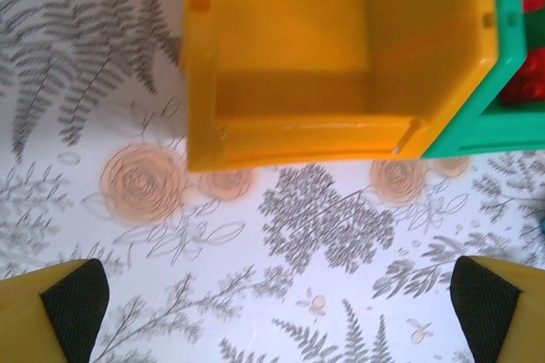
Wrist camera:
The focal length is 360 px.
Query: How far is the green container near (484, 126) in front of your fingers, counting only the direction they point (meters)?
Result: About 0.097 meters
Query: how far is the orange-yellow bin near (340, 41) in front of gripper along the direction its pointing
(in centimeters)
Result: About 14.4 centimeters
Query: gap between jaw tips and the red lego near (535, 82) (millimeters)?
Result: About 213 millimeters
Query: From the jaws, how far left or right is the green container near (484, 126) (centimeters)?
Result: 10.6 centimeters to the right
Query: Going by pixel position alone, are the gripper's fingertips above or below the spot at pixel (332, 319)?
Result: Above
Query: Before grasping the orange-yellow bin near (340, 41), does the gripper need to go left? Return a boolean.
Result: False
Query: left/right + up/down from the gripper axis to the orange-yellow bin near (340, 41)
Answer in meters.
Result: 0.038 meters to the right / 0.036 meters up
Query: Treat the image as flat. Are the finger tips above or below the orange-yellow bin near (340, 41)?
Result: Below
